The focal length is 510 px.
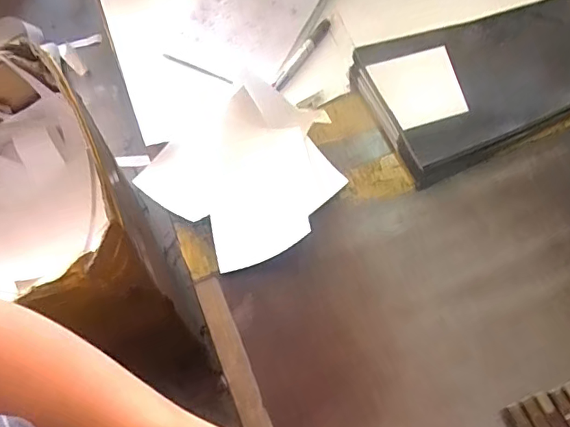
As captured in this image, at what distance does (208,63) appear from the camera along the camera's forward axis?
1.999 ft

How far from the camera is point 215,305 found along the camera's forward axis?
1.537ft

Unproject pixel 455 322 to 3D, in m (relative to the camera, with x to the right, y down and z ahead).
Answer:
(0.155, 0.100, 0.464)

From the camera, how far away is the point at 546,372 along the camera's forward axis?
43.2cm

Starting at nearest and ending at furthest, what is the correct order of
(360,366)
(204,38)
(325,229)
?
(360,366)
(325,229)
(204,38)

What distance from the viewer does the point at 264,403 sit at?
1.435 ft

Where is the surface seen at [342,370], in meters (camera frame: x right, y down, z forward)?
(0.051, 0.138, 0.450)

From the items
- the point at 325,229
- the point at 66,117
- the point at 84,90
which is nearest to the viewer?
the point at 325,229

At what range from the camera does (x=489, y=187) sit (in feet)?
1.696

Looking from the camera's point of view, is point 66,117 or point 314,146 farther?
point 66,117

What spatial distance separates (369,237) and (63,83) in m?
0.793

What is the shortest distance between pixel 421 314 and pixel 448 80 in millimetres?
261

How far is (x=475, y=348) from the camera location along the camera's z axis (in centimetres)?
45.1

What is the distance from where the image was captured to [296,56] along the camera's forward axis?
2.008 ft

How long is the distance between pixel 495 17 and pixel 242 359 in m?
0.491

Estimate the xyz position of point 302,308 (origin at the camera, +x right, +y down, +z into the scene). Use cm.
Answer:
(1.6, 8.8, 47.2)

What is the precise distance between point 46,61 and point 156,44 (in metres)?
0.506

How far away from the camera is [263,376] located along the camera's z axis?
449 millimetres

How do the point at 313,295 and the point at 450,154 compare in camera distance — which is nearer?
the point at 313,295

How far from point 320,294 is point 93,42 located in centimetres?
199.9

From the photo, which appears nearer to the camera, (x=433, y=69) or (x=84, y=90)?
(x=433, y=69)

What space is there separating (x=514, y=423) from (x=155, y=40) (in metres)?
0.545

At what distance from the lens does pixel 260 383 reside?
0.445m
